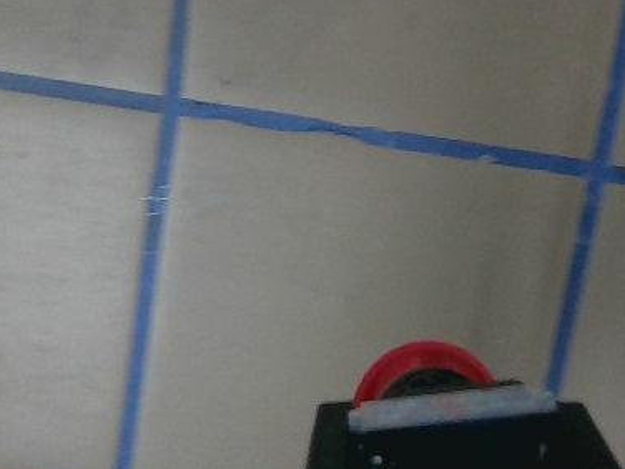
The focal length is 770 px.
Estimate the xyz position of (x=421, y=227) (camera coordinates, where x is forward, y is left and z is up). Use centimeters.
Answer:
(42.9, -6.1, 0.4)

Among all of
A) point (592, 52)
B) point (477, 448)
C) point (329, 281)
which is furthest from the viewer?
point (329, 281)

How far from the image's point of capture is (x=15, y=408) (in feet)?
1.620

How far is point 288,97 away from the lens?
42.4cm

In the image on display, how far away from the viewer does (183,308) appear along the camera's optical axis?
463 mm

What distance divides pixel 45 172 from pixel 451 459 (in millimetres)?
379

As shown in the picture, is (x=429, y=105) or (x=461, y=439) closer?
(x=461, y=439)

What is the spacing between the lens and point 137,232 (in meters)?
0.456

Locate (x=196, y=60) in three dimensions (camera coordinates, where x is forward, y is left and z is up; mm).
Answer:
(427, 63, 96)

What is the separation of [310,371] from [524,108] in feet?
0.638

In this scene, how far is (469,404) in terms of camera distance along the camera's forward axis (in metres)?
0.138

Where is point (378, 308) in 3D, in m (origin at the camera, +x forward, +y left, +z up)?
(0.444, -0.038, -0.042)

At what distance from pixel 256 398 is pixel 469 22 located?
0.814 ft

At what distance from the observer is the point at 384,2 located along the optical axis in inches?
15.87

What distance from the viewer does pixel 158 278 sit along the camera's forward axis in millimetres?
461

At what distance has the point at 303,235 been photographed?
441mm

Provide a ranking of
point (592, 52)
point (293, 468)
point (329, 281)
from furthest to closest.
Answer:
point (293, 468)
point (329, 281)
point (592, 52)

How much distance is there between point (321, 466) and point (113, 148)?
13.49 inches

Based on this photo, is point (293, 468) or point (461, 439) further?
point (293, 468)

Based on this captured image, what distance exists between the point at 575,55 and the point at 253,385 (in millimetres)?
262

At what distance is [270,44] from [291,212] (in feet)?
0.308

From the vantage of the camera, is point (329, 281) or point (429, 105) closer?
point (429, 105)

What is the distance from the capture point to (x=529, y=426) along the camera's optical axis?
12.9cm
